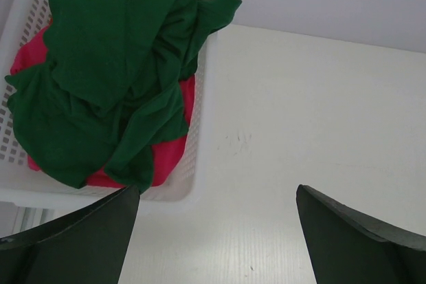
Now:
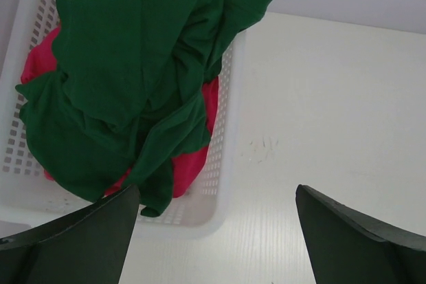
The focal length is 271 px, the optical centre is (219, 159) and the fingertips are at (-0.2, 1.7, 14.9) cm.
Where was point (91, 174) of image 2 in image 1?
[74, 161]
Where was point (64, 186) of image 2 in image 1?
[48, 171]
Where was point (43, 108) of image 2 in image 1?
[31, 95]
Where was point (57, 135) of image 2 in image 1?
[43, 124]
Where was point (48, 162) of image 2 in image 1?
[33, 148]
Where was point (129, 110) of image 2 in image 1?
[112, 93]
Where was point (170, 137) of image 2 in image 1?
[150, 123]
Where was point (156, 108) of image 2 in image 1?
[137, 96]
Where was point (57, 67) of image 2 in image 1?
[46, 58]
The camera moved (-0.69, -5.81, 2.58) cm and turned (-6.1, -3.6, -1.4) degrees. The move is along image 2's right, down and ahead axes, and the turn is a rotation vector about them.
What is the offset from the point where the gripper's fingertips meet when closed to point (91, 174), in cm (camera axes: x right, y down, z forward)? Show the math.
Match in image 1: (74, 161)
Lens distortion: small
Without the rotation = (74, 161) rotated by (6.1, 3.6, 1.4) degrees = (95, 129)
Shift in y = 129 - 174 = -45 px
Pixels from centre = 129 - 159 = -30 px
Depth = (focal length * move down - pixels from centre * move ahead) / shift = (271 * (-5.81) - (-30) * 2.58) / (-45) = (-1574.51 - (-77.4)) / (-45) = -1497.11 / (-45) = 33.3 cm
Right of the camera ≈ -15.9 cm
Down from the camera ≈ 1.8 cm
From the fingertips = (right, down, depth) - fingertips = (-15.9, 1.8, 33.3) - (-0.2, 1.7, 14.9) = (-15.7, 0.1, 18.4) cm
Between the fingers? no
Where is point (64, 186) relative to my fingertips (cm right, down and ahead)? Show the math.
Match in image 1: (48, 171)
Lens distortion: small
Without the rotation = (48, 171) rotated by (6.1, 3.6, 1.4) degrees = (71, 138)
Shift in y = 138 - 186 = -48 px
Pixels from centre = 138 - 159 = -21 px
Depth = (focal length * move down - pixels from centre * move ahead) / shift = (271 * (-5.81) - (-21) * 2.58) / (-48) = (-1574.51 - (-54.18)) / (-48) = -1520.33 / (-48) = 31.7 cm
Right of the camera ≈ -18.3 cm
Down from the camera ≈ 3.1 cm
From the fingertips = (right, down, depth) - fingertips = (-18.3, 3.1, 31.7) - (-0.2, 1.7, 14.9) = (-18.1, 1.4, 16.8) cm
Between the fingers? no
